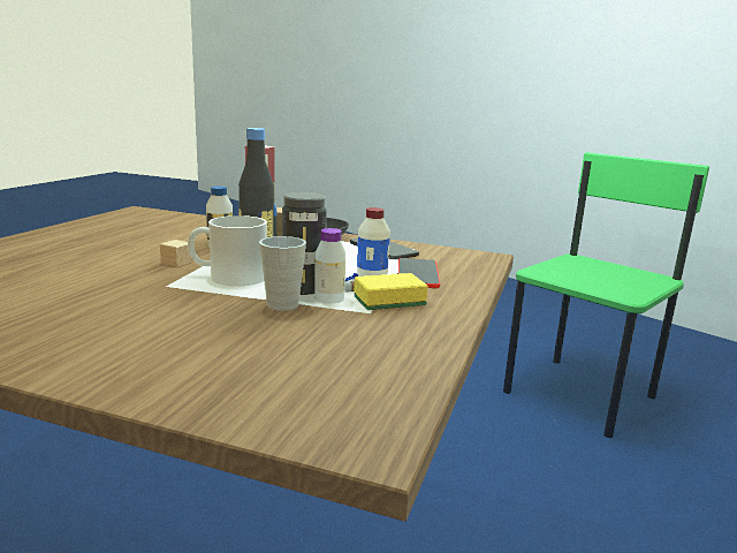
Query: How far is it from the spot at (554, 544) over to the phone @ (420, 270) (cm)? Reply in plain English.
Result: My estimate is 86.6 cm.
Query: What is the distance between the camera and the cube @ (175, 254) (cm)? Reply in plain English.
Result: It's about 98.9 cm away.
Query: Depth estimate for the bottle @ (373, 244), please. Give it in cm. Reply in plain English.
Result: 96.8 cm, roughly.
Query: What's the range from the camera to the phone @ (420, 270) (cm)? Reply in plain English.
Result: Somewhere near 102.1 cm.
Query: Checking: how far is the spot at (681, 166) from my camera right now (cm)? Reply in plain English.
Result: That's 195.7 cm.
